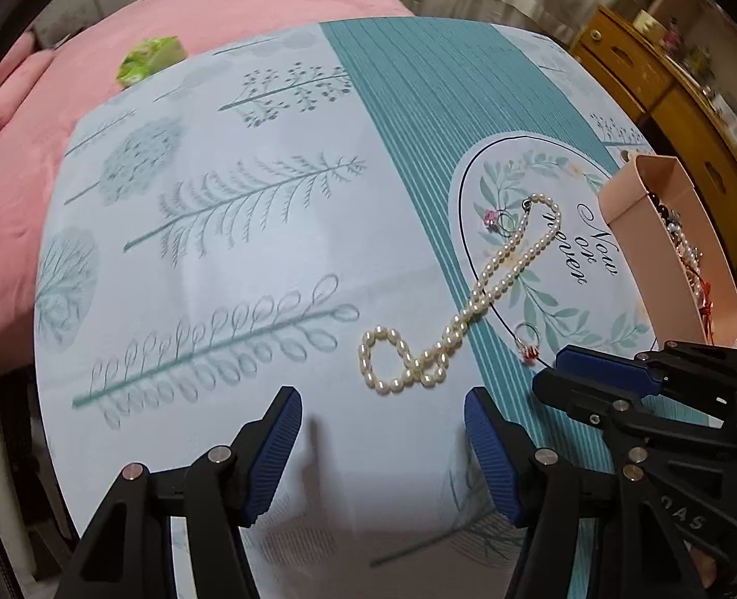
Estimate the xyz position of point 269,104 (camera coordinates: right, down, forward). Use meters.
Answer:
(-0.076, -0.148, 0.200)

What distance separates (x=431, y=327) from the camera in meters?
0.157

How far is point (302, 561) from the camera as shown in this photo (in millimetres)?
116

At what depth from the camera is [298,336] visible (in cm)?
15.1

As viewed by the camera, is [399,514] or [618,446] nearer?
[618,446]

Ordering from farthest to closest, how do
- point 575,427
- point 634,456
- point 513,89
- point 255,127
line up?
point 513,89, point 255,127, point 575,427, point 634,456

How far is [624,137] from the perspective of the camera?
0.239 meters

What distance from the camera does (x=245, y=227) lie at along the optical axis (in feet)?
0.548

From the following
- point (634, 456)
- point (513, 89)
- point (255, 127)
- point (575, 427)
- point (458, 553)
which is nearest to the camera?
point (634, 456)

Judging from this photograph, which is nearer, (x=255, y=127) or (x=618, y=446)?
(x=618, y=446)

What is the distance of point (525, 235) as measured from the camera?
0.588ft

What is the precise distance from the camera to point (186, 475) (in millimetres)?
65

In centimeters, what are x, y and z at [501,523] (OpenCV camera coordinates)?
(7.1, 11.9, 12.7)

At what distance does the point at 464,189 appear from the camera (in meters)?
0.185

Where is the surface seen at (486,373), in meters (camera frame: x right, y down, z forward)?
(0.060, 0.038, 0.152)

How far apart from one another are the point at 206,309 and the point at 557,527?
171 millimetres

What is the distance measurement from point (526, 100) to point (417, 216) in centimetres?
19.2

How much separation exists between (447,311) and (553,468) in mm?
103

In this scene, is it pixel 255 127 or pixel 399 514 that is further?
pixel 255 127

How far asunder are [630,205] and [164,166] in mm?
336

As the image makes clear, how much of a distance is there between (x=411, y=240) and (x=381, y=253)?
0.019 m

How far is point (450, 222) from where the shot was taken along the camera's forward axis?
176mm

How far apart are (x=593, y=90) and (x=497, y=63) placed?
156 mm
